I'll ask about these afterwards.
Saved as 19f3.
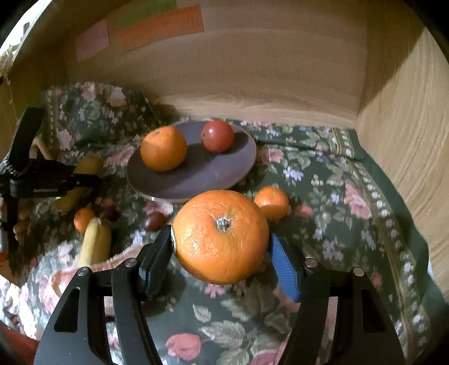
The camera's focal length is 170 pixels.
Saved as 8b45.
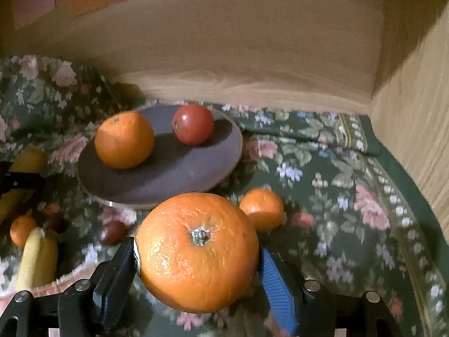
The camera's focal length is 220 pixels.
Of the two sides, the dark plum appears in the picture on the left.
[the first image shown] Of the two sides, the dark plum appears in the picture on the left.
